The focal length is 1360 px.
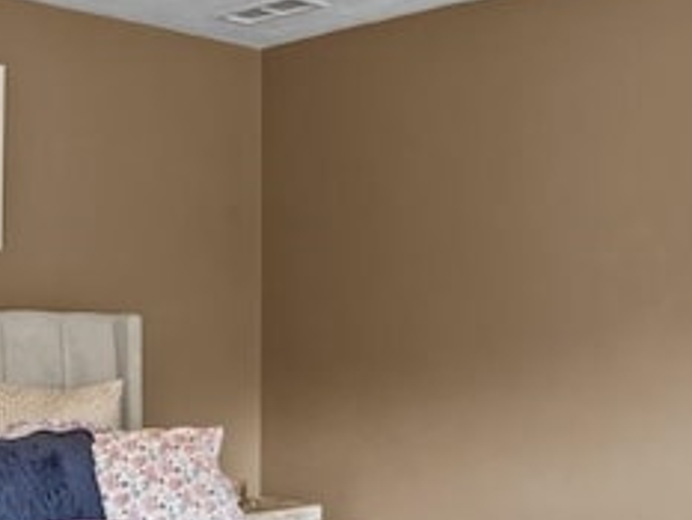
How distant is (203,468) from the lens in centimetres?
403

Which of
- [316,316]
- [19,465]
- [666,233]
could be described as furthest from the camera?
[316,316]

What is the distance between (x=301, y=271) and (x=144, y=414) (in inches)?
34.3

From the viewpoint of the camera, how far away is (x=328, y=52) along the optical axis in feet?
17.6

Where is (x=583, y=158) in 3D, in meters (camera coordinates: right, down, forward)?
(0.77, -0.32, 4.60)

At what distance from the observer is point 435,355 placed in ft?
16.3

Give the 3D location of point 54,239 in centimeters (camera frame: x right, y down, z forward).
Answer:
(-105, -8, 484)

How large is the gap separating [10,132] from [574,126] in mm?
1910

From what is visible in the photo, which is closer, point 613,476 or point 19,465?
point 19,465

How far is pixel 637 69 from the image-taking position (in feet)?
14.7

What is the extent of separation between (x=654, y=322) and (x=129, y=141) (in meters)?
2.02

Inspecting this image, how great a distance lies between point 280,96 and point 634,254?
173 centimetres

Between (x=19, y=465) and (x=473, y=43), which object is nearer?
(x=19, y=465)

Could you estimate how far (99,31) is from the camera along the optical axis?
501cm

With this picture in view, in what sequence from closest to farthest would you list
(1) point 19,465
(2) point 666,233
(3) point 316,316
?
(1) point 19,465
(2) point 666,233
(3) point 316,316

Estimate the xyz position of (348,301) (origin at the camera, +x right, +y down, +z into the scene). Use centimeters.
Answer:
(1, 16, 527)

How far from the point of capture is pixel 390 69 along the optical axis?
5.16 m

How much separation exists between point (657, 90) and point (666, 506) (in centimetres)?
130

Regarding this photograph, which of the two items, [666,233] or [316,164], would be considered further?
[316,164]

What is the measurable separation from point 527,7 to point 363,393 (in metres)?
1.52

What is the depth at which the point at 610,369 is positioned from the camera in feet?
14.7

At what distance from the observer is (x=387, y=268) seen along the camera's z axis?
5141 millimetres

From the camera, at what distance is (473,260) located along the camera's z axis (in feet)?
16.0
